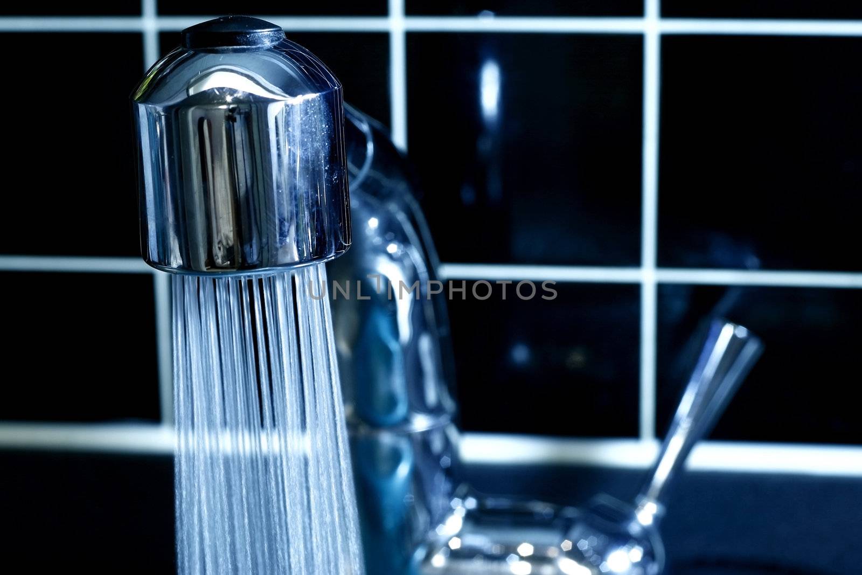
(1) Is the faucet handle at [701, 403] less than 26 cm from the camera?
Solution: No
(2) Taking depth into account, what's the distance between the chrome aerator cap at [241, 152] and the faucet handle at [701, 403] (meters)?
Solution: Approximately 0.187 m
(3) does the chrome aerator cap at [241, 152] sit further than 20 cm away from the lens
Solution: Yes
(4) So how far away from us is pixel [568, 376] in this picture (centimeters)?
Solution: Approximately 51.1 cm
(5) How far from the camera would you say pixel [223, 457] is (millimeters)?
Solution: Approximately 400 mm
